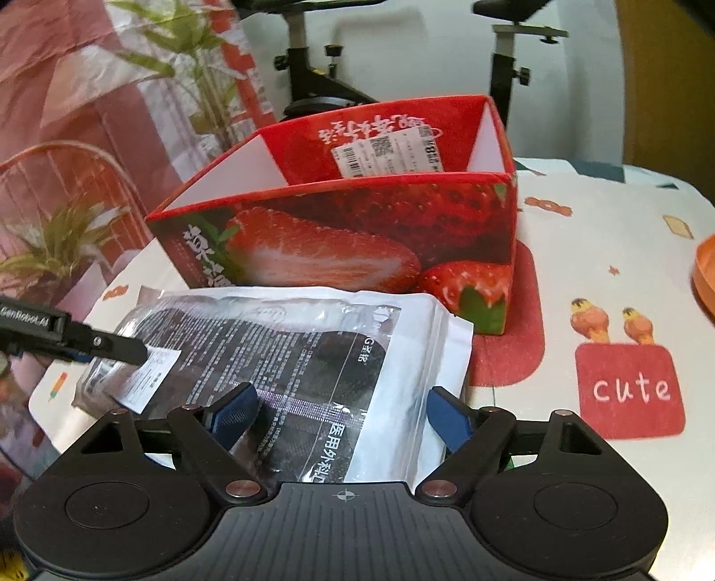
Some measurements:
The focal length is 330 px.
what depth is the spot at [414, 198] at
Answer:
about 0.171 metres
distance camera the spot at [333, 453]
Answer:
about 0.130 metres
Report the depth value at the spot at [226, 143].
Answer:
about 0.695 metres
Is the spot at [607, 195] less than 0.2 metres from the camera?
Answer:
no
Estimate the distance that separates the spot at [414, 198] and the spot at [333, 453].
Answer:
about 0.134 metres
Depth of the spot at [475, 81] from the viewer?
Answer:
about 0.851 metres
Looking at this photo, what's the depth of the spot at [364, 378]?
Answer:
about 0.148 metres
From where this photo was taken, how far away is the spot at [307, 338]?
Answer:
about 0.169 metres
